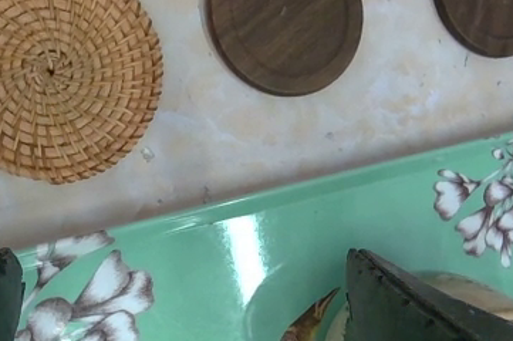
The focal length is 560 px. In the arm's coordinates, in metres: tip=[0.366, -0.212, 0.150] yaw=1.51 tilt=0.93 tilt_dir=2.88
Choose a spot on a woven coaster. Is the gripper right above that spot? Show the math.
Woven coaster: at (47, 66)
Where the gripper would land: (120, 243)
Gap right in the image ≈ -0.035 m
Gap up in the image ≈ 0.084 m
Image right, in the arm's axes = (cos(yaw), sin(yaw)) = (cos(1.51), sin(1.51)) = (0.061, 0.998)
Image up, in the arm's axes = (-sin(yaw), cos(yaw)) = (-0.998, 0.061)
Move = gap right × image right + gap up × image up = -0.035 × (0.061, 0.998) + 0.084 × (-0.998, 0.061) = (-0.086, -0.030) m
Goal = tip + move = (0.366, -0.212) + (-0.086, -0.030) = (0.280, -0.242) m
Length of the move = √((-0.086)² + (-0.030)²) = 0.091 m
Lined up (within 0.02 m)? 0.091 ≥ 0.02, so no
